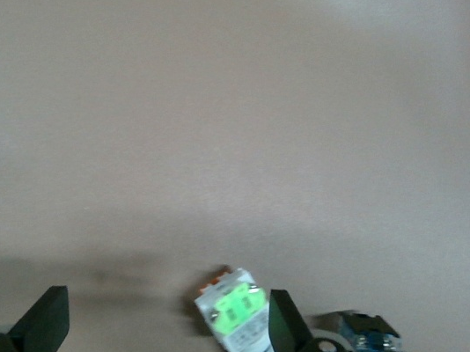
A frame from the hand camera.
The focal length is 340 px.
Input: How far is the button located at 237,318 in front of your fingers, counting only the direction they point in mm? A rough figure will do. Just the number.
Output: 34
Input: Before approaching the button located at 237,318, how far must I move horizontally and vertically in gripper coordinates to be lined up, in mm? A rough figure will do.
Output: right by 37, down by 21
